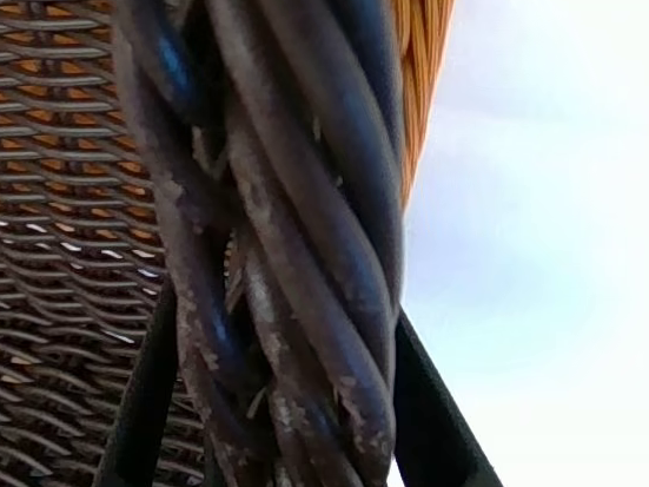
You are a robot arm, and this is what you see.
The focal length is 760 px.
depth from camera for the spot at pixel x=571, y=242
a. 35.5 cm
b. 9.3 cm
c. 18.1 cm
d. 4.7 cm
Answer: a.
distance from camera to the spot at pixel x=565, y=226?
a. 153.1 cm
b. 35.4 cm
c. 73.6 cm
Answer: b.
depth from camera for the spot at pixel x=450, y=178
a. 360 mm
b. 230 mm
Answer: a.
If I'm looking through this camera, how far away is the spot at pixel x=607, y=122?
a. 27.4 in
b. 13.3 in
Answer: b.
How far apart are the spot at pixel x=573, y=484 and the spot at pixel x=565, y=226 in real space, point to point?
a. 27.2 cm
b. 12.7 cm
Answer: b.
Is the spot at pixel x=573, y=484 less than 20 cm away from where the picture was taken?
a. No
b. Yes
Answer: a.
